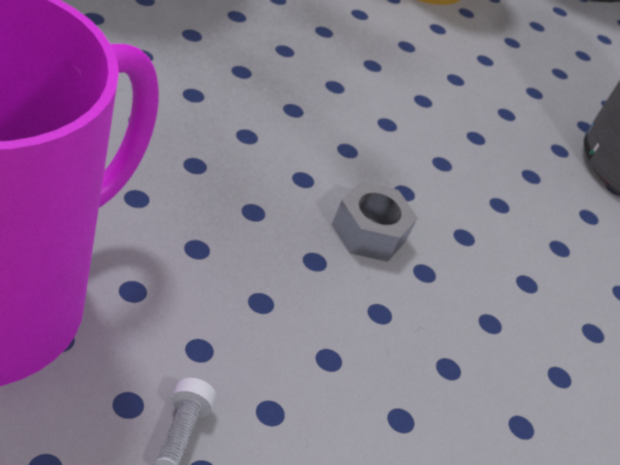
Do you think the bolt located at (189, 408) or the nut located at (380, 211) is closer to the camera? the bolt
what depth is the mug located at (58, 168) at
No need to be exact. Maybe 0.25m.
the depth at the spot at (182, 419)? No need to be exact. That's 0.31m.
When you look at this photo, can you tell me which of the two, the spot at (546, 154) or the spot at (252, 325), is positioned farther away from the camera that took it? The spot at (546, 154) is farther.
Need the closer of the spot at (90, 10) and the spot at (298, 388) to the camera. Should be the spot at (298, 388).
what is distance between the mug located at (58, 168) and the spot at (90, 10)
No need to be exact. It's about 0.26m.
